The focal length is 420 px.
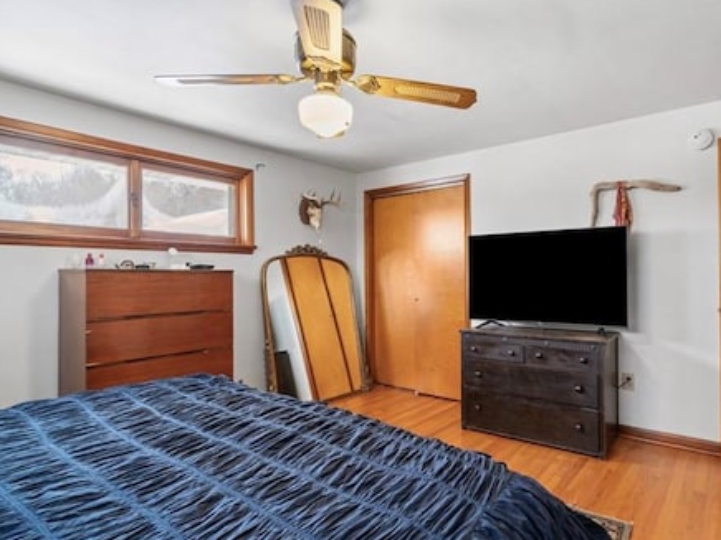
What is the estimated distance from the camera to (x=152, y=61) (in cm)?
241

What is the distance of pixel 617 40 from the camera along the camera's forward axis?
1.89 m

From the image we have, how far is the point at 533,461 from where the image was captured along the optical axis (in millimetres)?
2545

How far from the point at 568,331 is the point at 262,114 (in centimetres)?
273

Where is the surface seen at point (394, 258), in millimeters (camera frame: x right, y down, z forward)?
(392, -118, 4474)

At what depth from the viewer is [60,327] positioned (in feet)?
9.67

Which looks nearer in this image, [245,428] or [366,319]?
[245,428]

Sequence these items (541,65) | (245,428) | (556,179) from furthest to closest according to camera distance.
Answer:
(556,179) > (541,65) > (245,428)

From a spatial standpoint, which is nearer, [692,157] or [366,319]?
[692,157]

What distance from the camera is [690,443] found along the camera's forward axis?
8.34 ft

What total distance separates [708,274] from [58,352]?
4.20 meters

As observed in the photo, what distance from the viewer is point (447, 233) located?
13.1 ft

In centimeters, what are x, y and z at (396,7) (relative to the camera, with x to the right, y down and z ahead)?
(16, -110, 178)

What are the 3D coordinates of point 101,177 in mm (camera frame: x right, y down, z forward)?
(-1735, -632, 3220)

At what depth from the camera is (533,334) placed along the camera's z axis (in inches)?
115

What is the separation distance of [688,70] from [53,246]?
3911 millimetres

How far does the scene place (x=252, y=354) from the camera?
3.91m

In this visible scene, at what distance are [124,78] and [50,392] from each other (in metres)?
1.96

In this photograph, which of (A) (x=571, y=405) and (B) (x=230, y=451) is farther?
(A) (x=571, y=405)

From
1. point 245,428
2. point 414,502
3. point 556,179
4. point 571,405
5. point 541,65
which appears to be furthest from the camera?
point 556,179

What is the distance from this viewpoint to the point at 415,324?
168 inches

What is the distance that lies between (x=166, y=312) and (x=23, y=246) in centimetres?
85

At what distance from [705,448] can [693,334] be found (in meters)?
0.75
